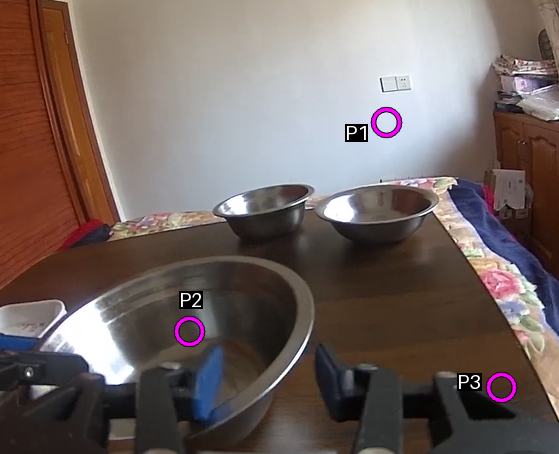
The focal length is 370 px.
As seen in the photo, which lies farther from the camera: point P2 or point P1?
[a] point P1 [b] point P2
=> [a] point P1
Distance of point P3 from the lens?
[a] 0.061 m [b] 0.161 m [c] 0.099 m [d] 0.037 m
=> [b] 0.161 m
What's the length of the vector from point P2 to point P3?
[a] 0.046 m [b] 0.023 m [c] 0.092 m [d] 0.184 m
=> [d] 0.184 m
